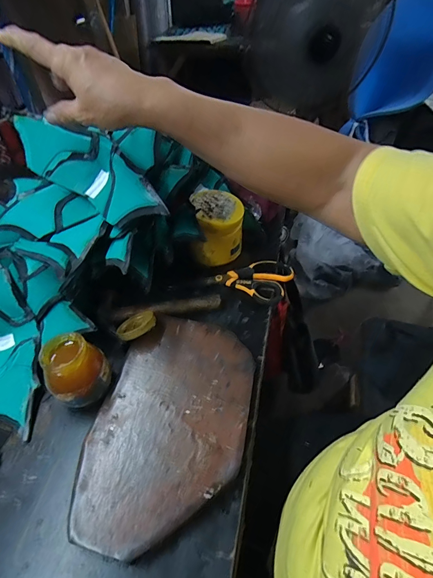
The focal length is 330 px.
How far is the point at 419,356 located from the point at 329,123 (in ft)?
3.908

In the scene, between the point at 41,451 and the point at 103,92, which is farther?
the point at 41,451

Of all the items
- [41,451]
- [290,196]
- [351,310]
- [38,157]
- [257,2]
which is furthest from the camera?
[257,2]

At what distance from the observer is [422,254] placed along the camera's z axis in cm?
25.8

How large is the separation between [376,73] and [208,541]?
4.963 feet

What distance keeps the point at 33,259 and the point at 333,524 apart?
416mm

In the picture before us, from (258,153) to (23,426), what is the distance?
0.413m

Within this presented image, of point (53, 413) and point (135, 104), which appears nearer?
point (135, 104)

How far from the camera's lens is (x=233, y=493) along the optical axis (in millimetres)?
343

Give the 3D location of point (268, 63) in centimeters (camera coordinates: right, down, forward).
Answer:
(21.0, -91.7, 132.6)

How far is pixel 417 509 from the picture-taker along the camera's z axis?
0.683 ft

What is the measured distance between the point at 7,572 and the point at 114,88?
1.512 feet

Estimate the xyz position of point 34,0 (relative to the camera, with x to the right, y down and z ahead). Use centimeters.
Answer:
(-69.6, -110.5, 125.1)

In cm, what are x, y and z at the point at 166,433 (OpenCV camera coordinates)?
(-5.6, 16.3, 36.8)

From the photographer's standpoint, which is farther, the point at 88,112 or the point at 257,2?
the point at 257,2

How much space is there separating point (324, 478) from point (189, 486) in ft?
0.483

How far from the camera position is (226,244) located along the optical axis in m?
0.536

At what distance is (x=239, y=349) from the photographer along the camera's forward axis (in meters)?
0.437

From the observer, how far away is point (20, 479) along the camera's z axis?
36.0 cm

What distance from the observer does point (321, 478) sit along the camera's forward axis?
14.08 inches

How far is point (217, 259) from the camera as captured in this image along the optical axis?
1.825 ft

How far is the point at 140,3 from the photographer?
6.588 ft

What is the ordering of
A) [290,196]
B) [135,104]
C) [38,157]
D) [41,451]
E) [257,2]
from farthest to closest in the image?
[257,2], [38,157], [41,451], [290,196], [135,104]
